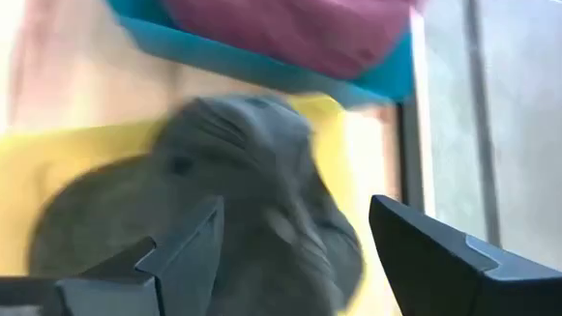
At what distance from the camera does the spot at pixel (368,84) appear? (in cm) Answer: approx. 28.5 centimeters
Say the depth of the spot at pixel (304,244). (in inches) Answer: approx. 6.3 inches
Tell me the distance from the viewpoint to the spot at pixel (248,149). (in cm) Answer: approx. 16.3 centimeters
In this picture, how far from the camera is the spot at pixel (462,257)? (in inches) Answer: approx. 2.6 inches
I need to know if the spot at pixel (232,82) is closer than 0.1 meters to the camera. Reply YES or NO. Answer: NO
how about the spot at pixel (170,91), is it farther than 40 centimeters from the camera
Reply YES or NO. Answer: NO
